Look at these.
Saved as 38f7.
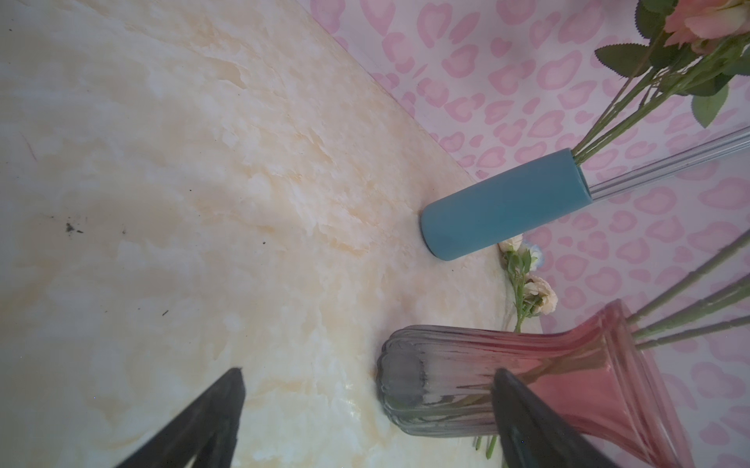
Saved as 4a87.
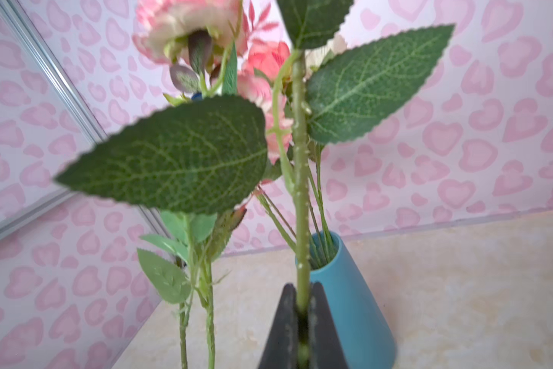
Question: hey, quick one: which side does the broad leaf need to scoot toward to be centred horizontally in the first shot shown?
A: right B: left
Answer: B

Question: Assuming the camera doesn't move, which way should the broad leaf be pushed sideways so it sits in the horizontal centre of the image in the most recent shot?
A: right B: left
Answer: A

